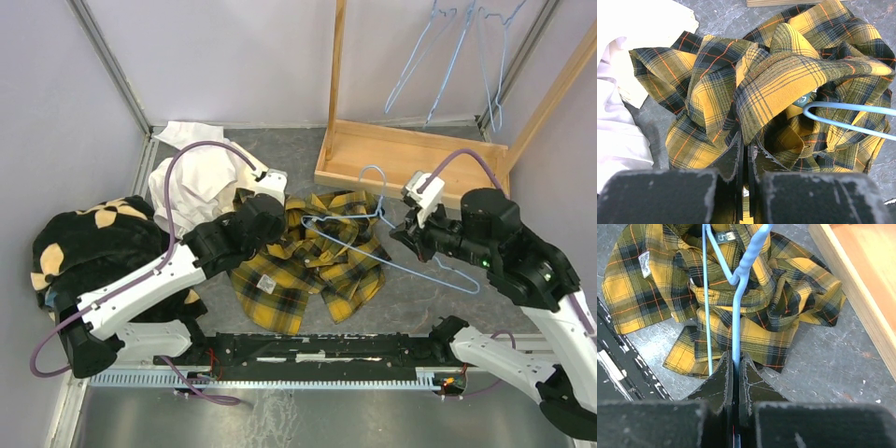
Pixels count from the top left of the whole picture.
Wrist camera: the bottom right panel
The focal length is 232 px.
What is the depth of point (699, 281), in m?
0.362
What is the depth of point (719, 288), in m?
0.380
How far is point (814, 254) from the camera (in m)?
0.525
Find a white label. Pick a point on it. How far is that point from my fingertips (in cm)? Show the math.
Where the fingertips would meet: pixel (737, 359), depth: about 14.9 cm
White label: pixel (646, 262), depth: about 44.4 cm
Ahead = object depth - fingertip depth = 44.4 - 14.9 = 29.5 cm
Right of the fingertips: about -18.0 cm
Down from the fingertips: about -15.3 cm
Distance = sqrt(ahead^2 + right^2 + down^2) = sqrt(29.5^2 + (-18.0)^2 + (-15.3)^2) = 37.8 cm
